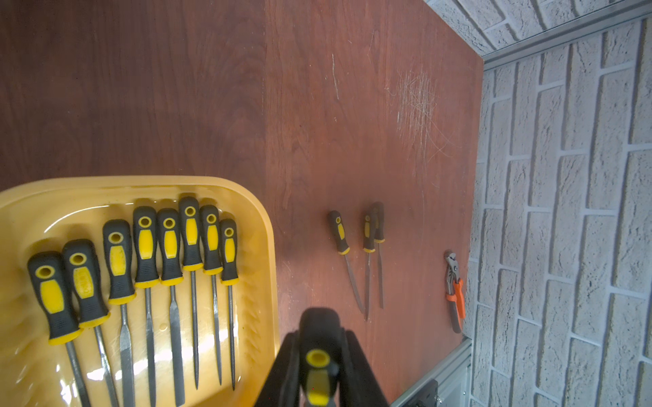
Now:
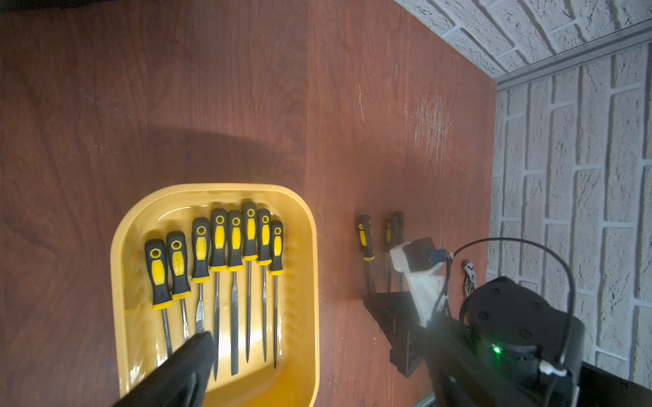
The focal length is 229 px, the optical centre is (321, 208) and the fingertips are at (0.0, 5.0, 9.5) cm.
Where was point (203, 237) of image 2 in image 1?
[119, 247]
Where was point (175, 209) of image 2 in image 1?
[80, 209]
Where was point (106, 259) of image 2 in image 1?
out of view
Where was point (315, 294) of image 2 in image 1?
[274, 305]
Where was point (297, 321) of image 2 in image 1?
[256, 336]
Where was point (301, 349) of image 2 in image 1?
[261, 368]
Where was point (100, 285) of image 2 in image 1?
out of view
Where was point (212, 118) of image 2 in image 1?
[129, 86]
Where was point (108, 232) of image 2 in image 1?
out of view
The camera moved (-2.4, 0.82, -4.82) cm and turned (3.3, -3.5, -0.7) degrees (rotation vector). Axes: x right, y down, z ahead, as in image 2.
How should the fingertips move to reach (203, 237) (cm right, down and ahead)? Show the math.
Same point in image 1: (119, 247)
Lens distortion: small
With the camera's turn undone = (119, 247) rotated by (-3.3, 3.5, 0.7) degrees = (140, 256)
Shift in x = 140 - 203 = -63 px
Pixels from centre = 140 - 321 = -181 px
Depth = (focal length * move right - pixels from centre * move ahead) / shift = (229 * (-2.4) - (-181) * (-4.82)) / (-63) = (-549.6 - 872.42) / (-63) = -1422.02 / (-63) = 22.6 cm
Right of the camera ~ -11.8 cm
Down from the camera ~ 2.7 cm
From the fingertips = (right, down, depth) - fingertips = (-11.8, 2.7, 22.6) - (0.0, 5.0, 9.5) = (-11.8, -2.3, 13.1) cm
Between the fingers? no
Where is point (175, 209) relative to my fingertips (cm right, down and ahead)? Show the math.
Same point in image 1: (80, 209)
Lens distortion: small
With the camera's turn undone = (80, 209) rotated by (-3.3, 3.5, 0.7) degrees = (107, 219)
Shift in x = 107 - 175 = -68 px
Pixels from centre = 107 - 321 = -214 px
Depth = (focal length * move right - pixels from centre * move ahead) / shift = (229 * (-2.4) - (-214) * (-4.82)) / (-68) = (-549.6 - 1031.48) / (-68) = -1581.08 / (-68) = 23.3 cm
Right of the camera = (x - centre x) * depth / focal length = (175 - 321) * 23.3 / 229 = -14.9 cm
Down from the camera = (y - centre y) * depth / focal length = (209 - 208) * 23.3 / 229 = 0.1 cm
From the fingertips = (right, down, depth) - fingertips = (-14.9, 0.1, 23.3) - (0.0, 5.0, 9.5) = (-14.9, -4.9, 13.8) cm
Between the fingers? no
